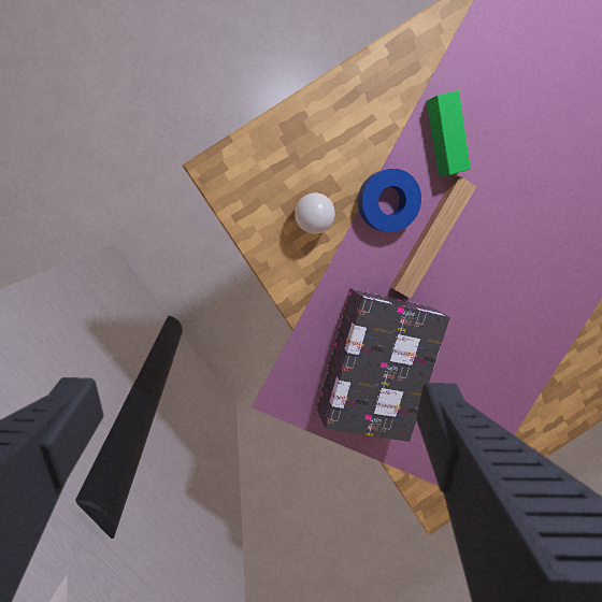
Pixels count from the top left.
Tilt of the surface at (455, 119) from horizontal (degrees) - 0°
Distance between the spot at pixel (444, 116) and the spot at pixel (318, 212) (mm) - 170 mm
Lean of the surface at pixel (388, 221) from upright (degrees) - 90°
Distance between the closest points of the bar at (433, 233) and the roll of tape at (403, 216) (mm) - 23 mm
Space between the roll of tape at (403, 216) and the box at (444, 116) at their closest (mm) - 33 mm
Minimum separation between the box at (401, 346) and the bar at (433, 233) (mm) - 6 mm
